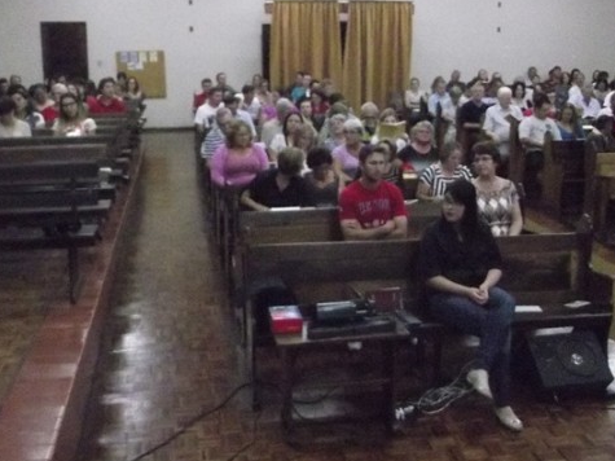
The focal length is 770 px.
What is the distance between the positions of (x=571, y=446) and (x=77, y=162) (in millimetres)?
3023

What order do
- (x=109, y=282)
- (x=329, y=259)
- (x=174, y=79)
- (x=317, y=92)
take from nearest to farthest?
(x=329, y=259) < (x=109, y=282) < (x=317, y=92) < (x=174, y=79)

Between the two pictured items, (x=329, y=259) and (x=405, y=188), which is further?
(x=405, y=188)

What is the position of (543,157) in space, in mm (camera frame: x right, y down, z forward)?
(2521, -784, 8232)

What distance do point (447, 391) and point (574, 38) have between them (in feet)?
46.4

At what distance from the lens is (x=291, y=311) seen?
345cm

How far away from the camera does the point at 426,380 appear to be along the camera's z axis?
4.00 m

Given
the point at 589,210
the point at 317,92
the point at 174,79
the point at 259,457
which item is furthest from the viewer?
the point at 174,79

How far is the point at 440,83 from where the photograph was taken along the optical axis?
13.4 m

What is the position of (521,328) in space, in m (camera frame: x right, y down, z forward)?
(1.05, 0.48, 3.81)

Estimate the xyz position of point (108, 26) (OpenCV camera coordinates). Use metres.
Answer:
(-3.80, -3.89, 14.59)

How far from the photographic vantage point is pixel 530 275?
4128mm

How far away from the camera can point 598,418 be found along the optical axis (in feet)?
11.9

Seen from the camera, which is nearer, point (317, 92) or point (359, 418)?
point (359, 418)

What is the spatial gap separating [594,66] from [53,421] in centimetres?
1559

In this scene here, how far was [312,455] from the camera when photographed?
331 centimetres

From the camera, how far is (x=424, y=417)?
363 cm

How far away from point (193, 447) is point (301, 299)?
941 millimetres

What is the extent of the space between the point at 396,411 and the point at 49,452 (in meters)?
1.52

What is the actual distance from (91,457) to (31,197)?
69.2 inches

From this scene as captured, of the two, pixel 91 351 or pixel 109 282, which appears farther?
pixel 109 282

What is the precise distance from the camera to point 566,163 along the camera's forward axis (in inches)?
304

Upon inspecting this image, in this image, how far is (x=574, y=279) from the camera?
4.14 meters
